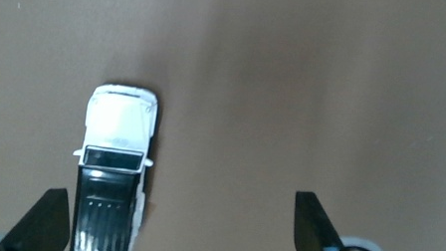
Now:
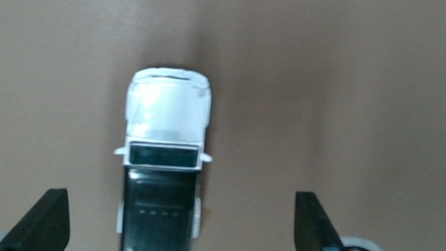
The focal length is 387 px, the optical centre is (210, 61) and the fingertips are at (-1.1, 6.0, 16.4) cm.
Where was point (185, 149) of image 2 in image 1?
[131, 155]
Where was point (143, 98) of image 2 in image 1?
[100, 110]
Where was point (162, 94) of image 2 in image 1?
[116, 108]
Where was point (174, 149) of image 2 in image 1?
[122, 154]
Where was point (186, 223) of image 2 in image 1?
[127, 214]
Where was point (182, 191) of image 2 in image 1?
[125, 189]
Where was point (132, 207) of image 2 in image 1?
[83, 199]
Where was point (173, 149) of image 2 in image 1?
[121, 154]
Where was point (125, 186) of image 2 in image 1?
[79, 182]
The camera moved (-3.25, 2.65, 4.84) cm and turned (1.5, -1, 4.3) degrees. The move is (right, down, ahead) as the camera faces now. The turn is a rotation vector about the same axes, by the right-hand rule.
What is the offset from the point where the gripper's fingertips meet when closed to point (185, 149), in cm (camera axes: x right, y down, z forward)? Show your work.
Match in image 1: (131, 155)
Lens distortion: small
Without the rotation = (131, 155) rotated by (-1.5, 1, -4.3) degrees = (145, 171)
Disparity in x = 145 - 185 = -40 px
Pixels from centre = 145 - 210 = -65 px
Depth = (focal length * move right - pixels from centre * move ahead) / disparity = (387 * (-3.25) - (-65) * 4.84) / (-40) = (-1257.75 - (-314.6)) / (-40) = -943.15 / (-40) = 23.6 cm
Right of the camera = (x - centre x) * depth / focal length = (185 - 210) * 23.6 / 387 = -1.5 cm
Down from the camera = (y - centre y) * depth / focal length = (149 - 61) * 23.6 / 387 = 5.4 cm
Offset = (right, down, depth) - fingertips = (-1.5, 5.4, 23.6) - (-1.1, 6.0, 16.4) = (-0.4, -0.6, 7.2) cm
Between the fingers? no
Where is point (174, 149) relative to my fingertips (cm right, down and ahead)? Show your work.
Match in image 1: (122, 154)
Lens distortion: small
Without the rotation = (122, 154) rotated by (-1.5, 1, -4.3) degrees = (136, 171)
Disparity in x = 136 - 174 = -38 px
Pixels from centre = 136 - 210 = -74 px
Depth = (focal length * move right - pixels from centre * move ahead) / disparity = (387 * (-3.25) - (-74) * 4.84) / (-38) = (-1257.75 - (-358.16)) / (-38) = -899.59 / (-38) = 23.7 cm
Right of the camera = (x - centre x) * depth / focal length = (174 - 210) * 23.7 / 387 = -2.2 cm
Down from the camera = (y - centre y) * depth / focal length = (149 - 61) * 23.7 / 387 = 5.4 cm
Offset = (right, down, depth) - fingertips = (-2.2, 5.4, 23.7) - (-1.1, 6.0, 16.4) = (-1.1, -0.6, 7.3) cm
Between the fingers? no
